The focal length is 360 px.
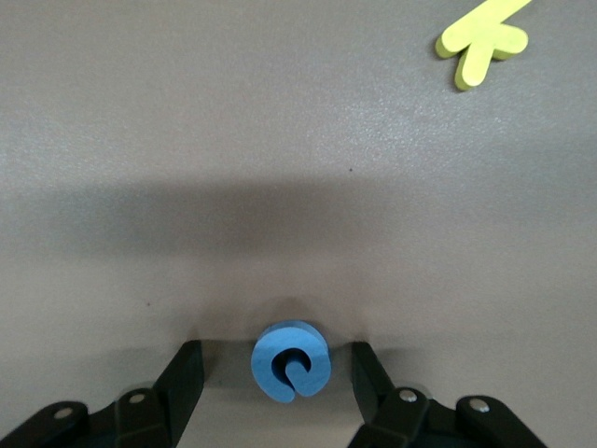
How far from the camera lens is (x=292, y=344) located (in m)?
0.140

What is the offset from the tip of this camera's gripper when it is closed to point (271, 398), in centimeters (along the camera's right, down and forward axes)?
(-0.1, 0.9, -2.1)

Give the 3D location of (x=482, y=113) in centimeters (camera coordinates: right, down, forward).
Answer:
(6.7, -4.1, 13.1)

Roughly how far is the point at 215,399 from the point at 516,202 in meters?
0.145

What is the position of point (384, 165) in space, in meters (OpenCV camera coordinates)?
(0.032, -0.023, 0.136)

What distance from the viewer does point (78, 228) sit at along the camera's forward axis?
0.144 m

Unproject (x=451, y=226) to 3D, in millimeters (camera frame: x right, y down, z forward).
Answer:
(58, 0, 138)

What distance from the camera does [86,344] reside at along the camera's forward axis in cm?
15.2

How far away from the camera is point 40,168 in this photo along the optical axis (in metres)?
0.141

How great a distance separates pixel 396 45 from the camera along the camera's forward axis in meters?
0.129

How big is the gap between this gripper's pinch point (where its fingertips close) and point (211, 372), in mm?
30

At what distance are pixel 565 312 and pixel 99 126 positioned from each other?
0.196 metres

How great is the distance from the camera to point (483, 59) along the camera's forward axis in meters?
0.122

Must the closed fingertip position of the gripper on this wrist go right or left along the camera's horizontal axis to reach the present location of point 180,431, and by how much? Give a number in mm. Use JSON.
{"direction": "left", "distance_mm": 31}

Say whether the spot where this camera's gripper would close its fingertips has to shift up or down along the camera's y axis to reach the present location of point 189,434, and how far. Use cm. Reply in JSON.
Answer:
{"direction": "down", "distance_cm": 3.1}

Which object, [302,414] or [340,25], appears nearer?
[340,25]

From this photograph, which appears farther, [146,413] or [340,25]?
[340,25]

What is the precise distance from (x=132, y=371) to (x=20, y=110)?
0.374 ft

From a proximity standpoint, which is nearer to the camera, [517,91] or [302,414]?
[517,91]

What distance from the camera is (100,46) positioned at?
0.134 metres

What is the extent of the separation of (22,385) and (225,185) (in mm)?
126

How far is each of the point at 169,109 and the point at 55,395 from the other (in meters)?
0.133

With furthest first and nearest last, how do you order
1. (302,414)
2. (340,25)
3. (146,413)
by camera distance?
(302,414), (340,25), (146,413)

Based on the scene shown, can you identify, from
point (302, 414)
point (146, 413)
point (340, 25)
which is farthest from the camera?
point (302, 414)

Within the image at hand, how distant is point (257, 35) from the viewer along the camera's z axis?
131mm

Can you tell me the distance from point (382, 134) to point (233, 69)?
0.060m

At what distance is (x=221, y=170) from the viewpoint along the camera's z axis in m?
0.139
